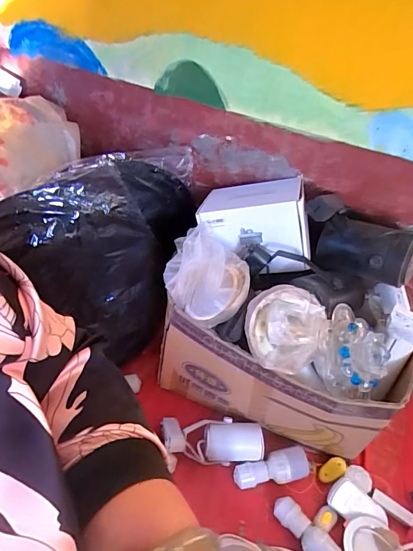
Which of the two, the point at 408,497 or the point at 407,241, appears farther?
the point at 408,497

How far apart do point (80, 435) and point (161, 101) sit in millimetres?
725

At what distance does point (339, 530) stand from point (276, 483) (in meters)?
0.131

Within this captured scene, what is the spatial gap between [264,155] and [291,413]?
49.6 centimetres

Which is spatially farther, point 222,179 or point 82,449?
point 222,179

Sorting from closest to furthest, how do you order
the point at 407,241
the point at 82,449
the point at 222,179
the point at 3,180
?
the point at 82,449 < the point at 407,241 < the point at 3,180 < the point at 222,179

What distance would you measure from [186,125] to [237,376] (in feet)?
1.686

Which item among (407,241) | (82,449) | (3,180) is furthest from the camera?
(3,180)

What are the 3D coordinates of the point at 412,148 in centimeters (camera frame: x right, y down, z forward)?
(34.1, -21.1, 65.3)

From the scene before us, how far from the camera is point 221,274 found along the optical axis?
66.1cm

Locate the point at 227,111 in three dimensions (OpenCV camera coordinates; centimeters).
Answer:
(4.0, -31.5, 75.6)

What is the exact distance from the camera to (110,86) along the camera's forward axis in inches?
33.98

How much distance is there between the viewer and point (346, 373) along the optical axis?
0.624m

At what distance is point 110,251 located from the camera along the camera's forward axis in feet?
2.605

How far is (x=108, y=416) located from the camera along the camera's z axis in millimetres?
276

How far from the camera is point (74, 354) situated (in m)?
0.302

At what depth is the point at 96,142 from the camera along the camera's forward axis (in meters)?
0.952

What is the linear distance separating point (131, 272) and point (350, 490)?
0.608 meters

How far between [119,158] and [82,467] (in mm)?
636

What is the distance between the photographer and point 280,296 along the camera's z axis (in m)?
0.639

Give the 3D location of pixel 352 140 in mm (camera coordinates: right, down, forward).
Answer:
(256, -236, 689)

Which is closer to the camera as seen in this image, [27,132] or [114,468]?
[114,468]

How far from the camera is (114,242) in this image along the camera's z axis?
0.790m
